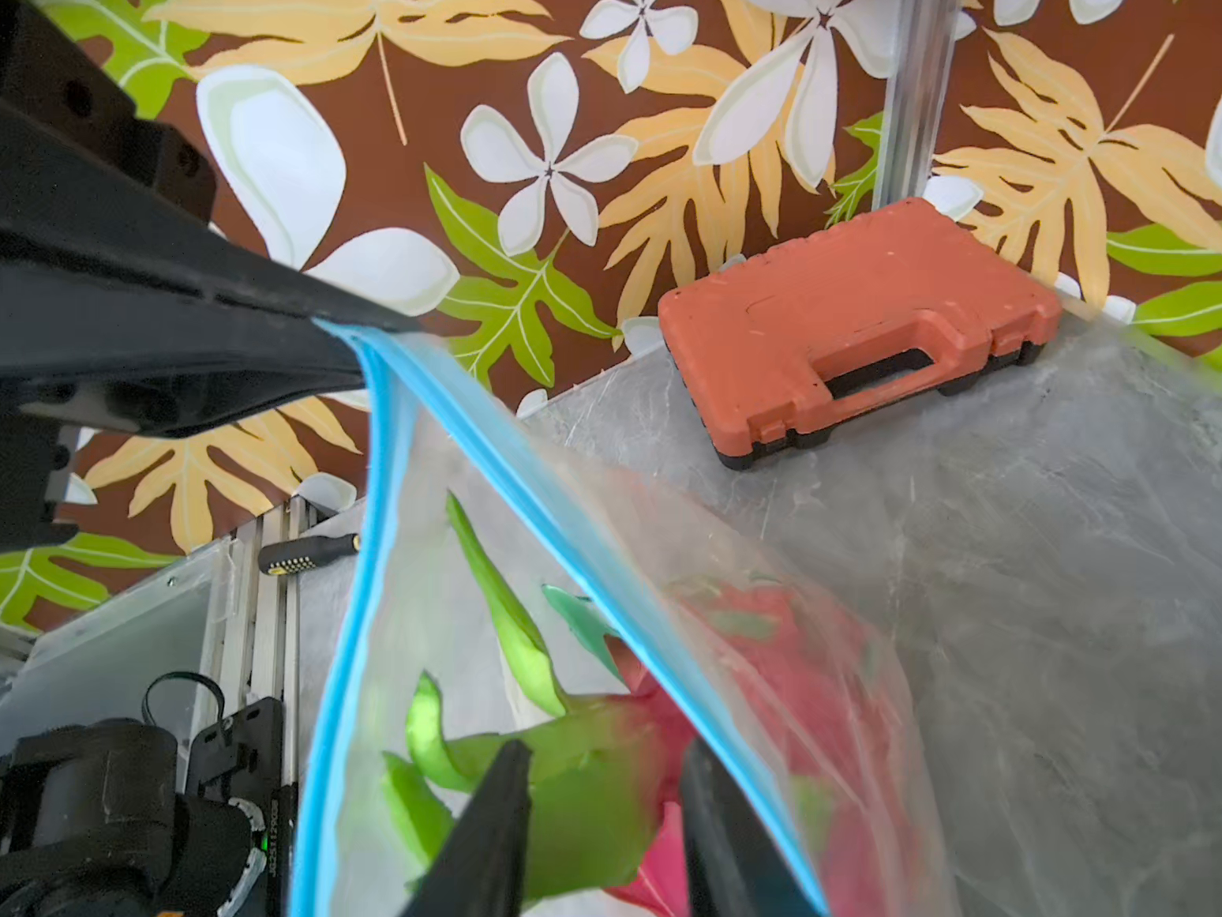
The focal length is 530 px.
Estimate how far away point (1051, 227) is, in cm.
48.0
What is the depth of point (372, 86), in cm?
37.3
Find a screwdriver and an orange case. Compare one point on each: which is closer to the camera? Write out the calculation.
Screwdriver: pixel (308, 553), depth ≈ 48.7 cm
Orange case: pixel (792, 336), depth ≈ 43.8 cm
Comparison: 43.8 < 48.7
Closer to the camera: orange case
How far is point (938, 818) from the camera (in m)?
0.280
